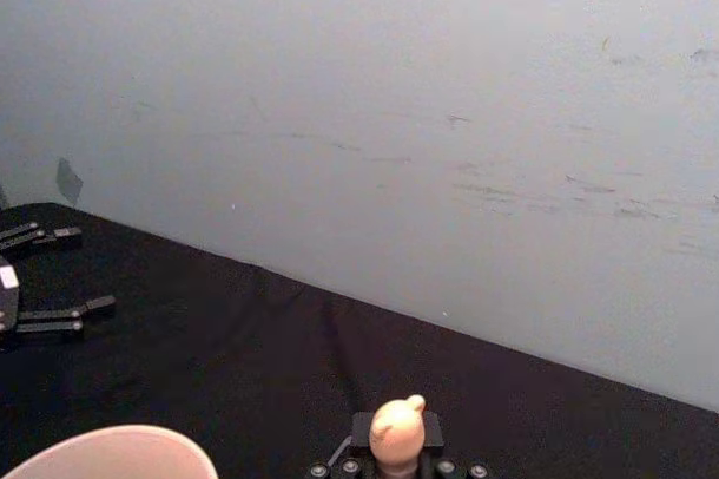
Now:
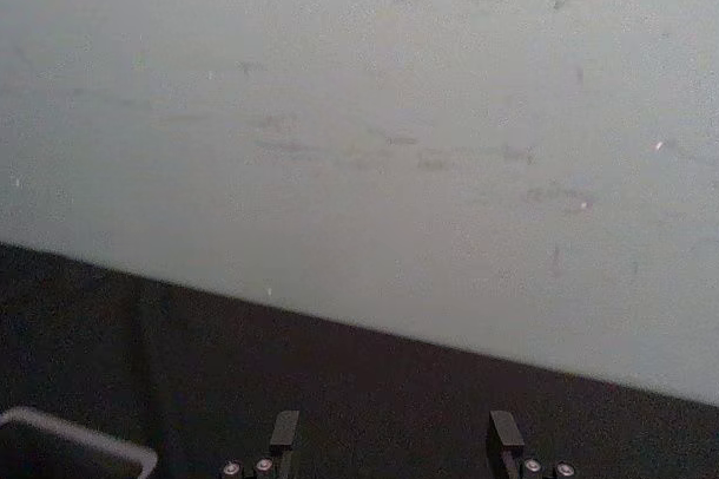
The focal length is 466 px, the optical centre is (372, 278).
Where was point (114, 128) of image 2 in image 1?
[322, 166]
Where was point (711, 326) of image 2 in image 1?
out of view
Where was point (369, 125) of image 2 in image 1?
[567, 174]
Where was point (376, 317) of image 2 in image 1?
[548, 348]
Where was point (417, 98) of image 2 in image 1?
[622, 151]
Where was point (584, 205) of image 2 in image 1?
out of view
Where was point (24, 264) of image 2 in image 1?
[235, 276]
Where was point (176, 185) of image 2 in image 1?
[370, 217]
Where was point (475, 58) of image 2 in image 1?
[692, 115]
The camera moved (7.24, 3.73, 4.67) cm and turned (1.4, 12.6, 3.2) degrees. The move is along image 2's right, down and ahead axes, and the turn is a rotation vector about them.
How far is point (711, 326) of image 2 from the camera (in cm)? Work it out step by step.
Same point in image 1: out of view, so can't triangulate
Depth ~ 37.4 cm
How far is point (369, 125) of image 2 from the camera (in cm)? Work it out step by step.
Same point in image 1: (567, 174)
Lens distortion: small
With the camera's turn undone = (567, 174) rotated by (-1.4, -12.6, -3.2) degrees = (449, 185)
Shift in x = 449 - 369 = 80 px
Pixels from centre = 449 - 372 = 77 px
Depth = (focal length * move right - pixels from centre * move ahead) / shift = (466 * 7.24 - 77 * 4.67) / 80 = (3373.84 - 359.59) / 80 = 3014.25 / 80 = 37.7 cm
